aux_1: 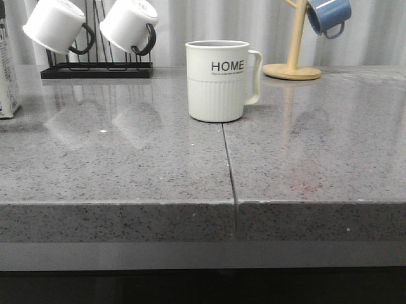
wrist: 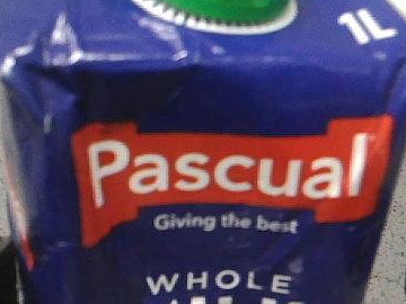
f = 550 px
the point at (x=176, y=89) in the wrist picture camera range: 8.3 centimeters
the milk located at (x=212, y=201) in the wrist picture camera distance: 9.6 centimeters
